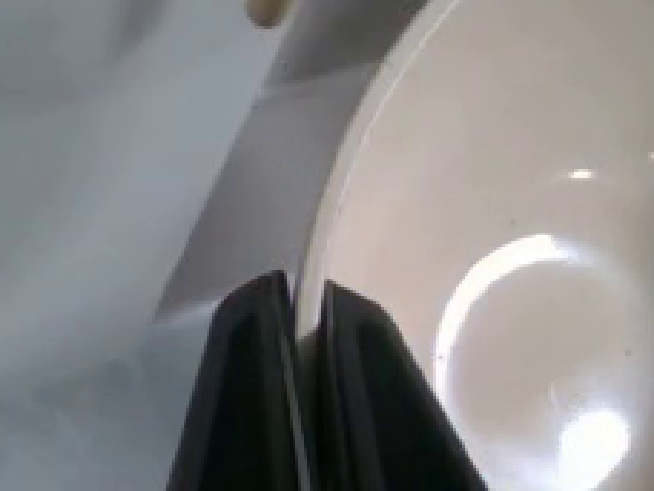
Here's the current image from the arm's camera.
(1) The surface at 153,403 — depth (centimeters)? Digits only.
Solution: 76.4
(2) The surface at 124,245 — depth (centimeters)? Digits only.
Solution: 45.9
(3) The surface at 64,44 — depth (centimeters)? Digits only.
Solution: 27.8
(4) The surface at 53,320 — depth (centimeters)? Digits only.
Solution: 51.9
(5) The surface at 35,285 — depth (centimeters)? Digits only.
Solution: 45.5
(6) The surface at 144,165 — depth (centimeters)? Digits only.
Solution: 37.9
